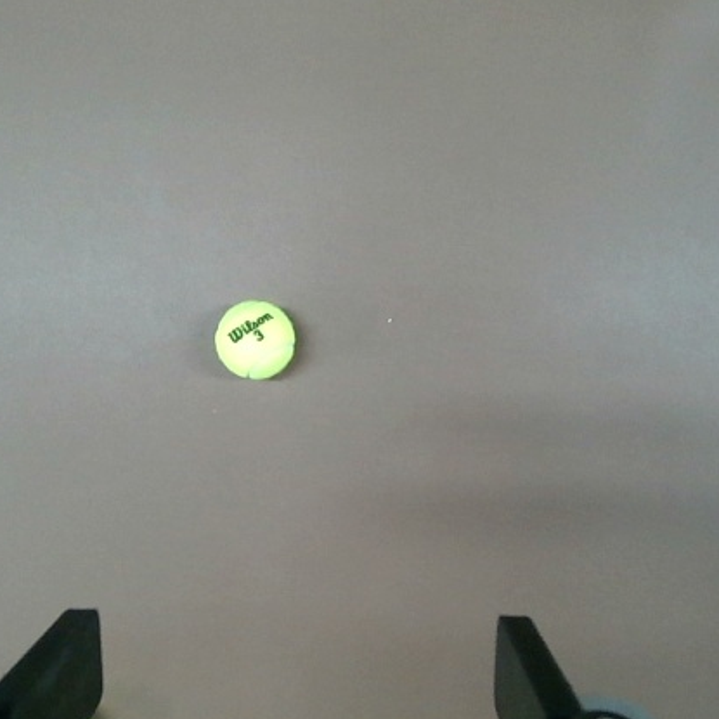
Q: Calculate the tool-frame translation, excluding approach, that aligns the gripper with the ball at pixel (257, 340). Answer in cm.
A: left: 6 cm; up: 8 cm
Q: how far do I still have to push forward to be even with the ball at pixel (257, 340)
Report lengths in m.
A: 0.41 m
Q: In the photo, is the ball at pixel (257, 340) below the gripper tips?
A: no
